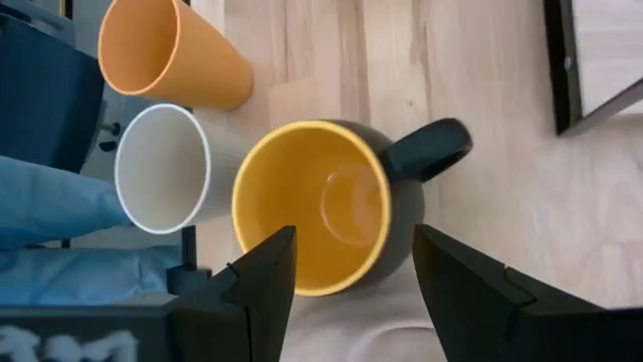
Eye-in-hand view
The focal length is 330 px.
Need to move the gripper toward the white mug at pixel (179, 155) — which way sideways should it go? left
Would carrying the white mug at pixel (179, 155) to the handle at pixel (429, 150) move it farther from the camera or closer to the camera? closer
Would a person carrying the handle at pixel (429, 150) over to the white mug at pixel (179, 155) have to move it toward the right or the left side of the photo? left
